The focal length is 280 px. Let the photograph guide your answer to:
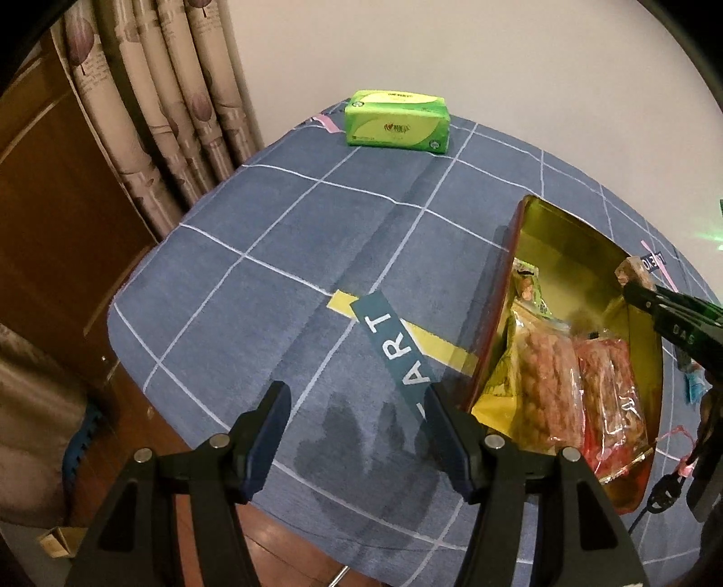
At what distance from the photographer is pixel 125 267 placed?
0.60 meters

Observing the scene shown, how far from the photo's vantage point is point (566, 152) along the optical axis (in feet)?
1.05

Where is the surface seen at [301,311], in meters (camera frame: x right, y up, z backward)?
(-0.042, 0.000, -0.210)

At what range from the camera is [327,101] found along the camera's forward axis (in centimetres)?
49.8

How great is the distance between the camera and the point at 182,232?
26.6 centimetres

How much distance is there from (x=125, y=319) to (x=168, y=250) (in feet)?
0.29

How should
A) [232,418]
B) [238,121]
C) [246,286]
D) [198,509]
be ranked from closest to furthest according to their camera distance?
[198,509]
[232,418]
[246,286]
[238,121]

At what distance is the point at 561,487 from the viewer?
48 millimetres

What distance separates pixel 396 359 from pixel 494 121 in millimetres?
459

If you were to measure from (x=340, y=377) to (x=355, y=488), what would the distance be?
0.08 meters

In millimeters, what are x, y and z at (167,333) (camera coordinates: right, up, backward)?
(-167, -20, -206)

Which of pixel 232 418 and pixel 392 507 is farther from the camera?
pixel 232 418

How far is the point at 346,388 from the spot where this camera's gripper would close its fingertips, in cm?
5.2

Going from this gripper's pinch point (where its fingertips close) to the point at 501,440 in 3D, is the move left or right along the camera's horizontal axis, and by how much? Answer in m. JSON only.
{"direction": "right", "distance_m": 0.045}

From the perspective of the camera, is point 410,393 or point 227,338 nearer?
point 410,393

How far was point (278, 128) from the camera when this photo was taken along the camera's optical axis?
0.63m

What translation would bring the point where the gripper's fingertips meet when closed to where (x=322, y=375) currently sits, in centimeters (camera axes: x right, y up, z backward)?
(-2.3, -0.8, -5.5)

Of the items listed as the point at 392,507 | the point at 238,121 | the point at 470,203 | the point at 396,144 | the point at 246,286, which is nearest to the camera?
the point at 392,507

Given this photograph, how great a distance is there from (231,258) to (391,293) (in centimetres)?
15.2

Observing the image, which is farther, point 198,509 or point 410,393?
point 410,393

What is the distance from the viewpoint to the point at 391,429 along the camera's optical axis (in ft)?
0.55

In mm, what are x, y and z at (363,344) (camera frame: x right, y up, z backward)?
(5, -23, -195)

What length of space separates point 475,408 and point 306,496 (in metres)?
0.12

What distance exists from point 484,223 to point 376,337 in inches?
6.55

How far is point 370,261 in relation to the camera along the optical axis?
0.23m

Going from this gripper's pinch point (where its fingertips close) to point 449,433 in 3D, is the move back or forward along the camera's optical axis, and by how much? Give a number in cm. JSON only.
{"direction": "back", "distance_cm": 5.0}

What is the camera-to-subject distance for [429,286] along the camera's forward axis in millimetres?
216
